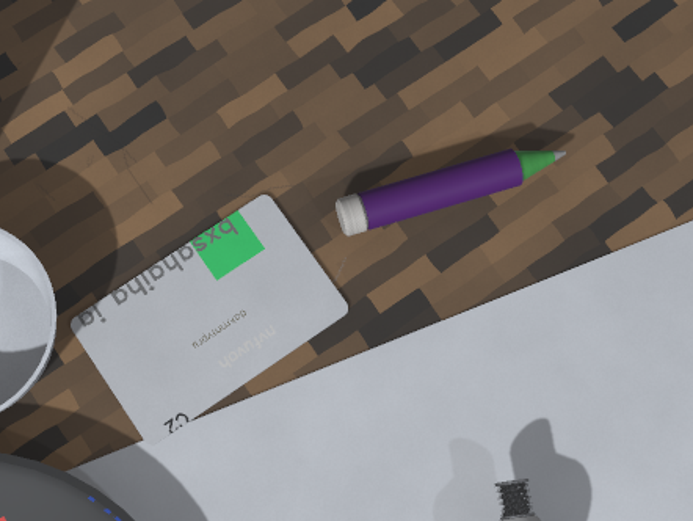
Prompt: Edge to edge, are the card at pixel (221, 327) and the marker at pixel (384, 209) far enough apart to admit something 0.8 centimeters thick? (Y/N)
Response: Y.

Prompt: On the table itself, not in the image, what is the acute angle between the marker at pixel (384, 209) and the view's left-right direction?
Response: Around 18 degrees.

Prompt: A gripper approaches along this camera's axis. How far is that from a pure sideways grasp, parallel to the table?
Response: Around 75 degrees.

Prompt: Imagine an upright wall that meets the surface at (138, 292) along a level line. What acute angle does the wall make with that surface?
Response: Around 90 degrees.

